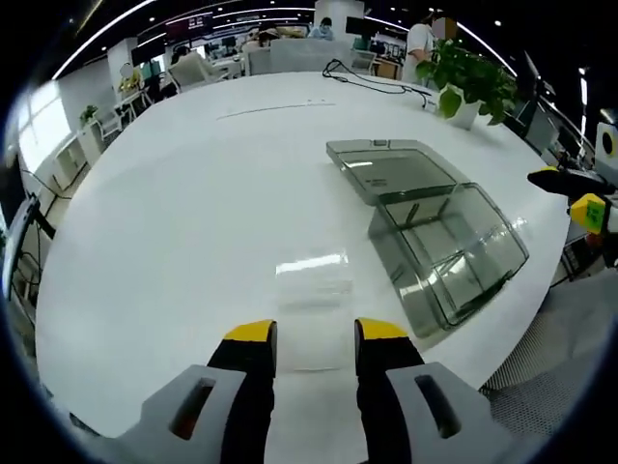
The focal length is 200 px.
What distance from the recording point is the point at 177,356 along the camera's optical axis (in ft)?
0.365

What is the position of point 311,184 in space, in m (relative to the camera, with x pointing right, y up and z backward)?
(-0.003, 0.055, -0.233)

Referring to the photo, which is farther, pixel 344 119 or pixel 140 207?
pixel 344 119

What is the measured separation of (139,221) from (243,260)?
16.6 cm

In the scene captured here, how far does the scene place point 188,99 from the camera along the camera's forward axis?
0.554 m

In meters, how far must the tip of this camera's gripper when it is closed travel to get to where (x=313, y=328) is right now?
0.026

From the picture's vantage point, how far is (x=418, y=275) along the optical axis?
4.72 inches

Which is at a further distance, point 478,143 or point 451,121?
point 451,121

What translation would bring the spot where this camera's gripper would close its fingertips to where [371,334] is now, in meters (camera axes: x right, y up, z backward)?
(0.023, 0.011, 0.034)

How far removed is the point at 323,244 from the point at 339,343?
0.088 metres

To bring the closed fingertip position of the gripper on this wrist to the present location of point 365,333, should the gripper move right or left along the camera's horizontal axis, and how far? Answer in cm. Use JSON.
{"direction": "right", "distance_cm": 2.0}

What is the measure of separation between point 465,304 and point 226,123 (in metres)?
0.483

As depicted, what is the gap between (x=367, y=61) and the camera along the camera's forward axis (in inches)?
80.15

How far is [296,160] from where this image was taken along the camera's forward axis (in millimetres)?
263

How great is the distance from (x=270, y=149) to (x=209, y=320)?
242 millimetres

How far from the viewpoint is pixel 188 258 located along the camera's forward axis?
0.546 feet

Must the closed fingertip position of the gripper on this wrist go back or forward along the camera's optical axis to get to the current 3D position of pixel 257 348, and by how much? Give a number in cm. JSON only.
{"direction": "back", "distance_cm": 3.9}

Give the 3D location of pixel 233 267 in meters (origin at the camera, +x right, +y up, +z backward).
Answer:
(-0.070, -0.031, -0.165)

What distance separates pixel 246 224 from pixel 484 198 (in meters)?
0.273

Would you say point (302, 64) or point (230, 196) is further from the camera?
point (302, 64)

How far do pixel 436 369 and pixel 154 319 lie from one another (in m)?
0.200

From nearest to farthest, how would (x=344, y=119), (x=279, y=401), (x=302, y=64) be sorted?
(x=279, y=401) → (x=344, y=119) → (x=302, y=64)

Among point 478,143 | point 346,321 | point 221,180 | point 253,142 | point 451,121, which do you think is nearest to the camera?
point 346,321

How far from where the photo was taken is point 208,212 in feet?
0.663

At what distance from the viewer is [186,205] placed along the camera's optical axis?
20.7 centimetres

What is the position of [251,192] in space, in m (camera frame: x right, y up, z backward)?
(-0.071, 0.043, -0.222)

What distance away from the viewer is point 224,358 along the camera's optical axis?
0.066 m
